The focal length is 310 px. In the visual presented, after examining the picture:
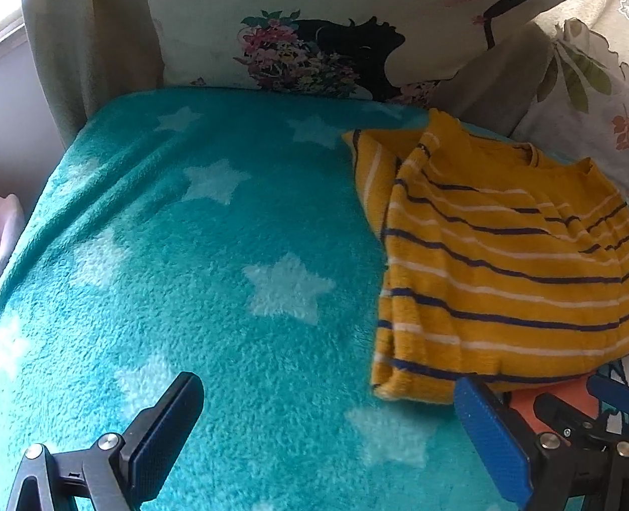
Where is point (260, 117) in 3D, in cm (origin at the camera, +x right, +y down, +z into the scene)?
(-5.7, -14.4, 29.4)

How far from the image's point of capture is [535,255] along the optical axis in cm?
20.5

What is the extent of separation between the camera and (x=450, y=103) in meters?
0.379

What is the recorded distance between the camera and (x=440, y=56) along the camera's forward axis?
248 millimetres

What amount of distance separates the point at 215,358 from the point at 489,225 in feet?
0.758

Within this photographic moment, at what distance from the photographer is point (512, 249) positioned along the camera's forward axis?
8.40 inches

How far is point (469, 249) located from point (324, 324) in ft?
0.387

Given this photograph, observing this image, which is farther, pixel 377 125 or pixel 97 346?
pixel 377 125

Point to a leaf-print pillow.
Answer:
(624,116)

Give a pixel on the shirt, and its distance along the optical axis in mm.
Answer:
(508, 271), 200 mm

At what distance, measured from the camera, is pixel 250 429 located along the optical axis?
0.507ft

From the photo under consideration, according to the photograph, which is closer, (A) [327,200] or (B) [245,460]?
(B) [245,460]

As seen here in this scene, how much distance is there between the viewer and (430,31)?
21.2cm

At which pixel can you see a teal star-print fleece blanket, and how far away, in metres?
(232, 271), 0.205 metres

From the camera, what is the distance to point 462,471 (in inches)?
5.76

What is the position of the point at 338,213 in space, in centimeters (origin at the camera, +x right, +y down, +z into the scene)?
(1.9, -3.3, 23.9)

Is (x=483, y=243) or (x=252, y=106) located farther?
(x=252, y=106)

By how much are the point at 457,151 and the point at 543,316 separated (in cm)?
17.1

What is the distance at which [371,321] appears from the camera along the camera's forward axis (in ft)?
0.647

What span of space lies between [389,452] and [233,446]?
0.306 ft
